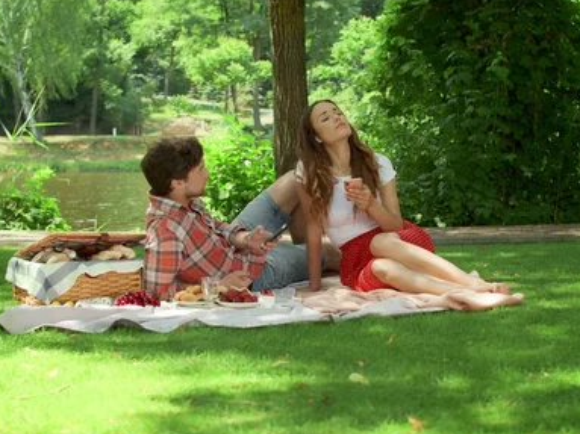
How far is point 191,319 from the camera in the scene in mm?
5517

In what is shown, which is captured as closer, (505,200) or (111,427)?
(111,427)

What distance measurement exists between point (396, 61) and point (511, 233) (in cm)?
273

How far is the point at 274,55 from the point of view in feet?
34.5

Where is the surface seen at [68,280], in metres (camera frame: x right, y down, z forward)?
(-1.18, 0.34, 6.22)

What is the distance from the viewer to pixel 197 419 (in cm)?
369

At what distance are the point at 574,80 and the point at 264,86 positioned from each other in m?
47.8

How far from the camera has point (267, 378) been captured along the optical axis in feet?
13.9

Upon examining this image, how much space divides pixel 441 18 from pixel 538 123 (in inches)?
56.5

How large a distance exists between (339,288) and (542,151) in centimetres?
528

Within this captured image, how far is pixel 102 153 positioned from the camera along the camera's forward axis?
44.5 metres

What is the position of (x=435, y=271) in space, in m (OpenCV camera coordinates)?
(0.75, 0.28, 5.99)

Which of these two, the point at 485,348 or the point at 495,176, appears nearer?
the point at 485,348

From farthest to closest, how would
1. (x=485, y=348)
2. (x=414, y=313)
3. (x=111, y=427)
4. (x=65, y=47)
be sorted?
(x=65, y=47) > (x=414, y=313) > (x=485, y=348) > (x=111, y=427)

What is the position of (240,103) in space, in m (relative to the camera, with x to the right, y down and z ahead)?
(-2.47, -5.63, 57.58)

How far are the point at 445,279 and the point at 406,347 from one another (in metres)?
1.30

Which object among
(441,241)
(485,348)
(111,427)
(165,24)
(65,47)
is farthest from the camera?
(165,24)

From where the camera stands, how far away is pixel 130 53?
50082mm

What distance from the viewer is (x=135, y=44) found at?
2079 inches

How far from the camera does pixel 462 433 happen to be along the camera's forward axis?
3.43 metres

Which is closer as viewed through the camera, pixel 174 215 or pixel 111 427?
pixel 111 427

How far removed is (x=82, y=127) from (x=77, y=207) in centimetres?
3038

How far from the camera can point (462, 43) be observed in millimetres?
11499
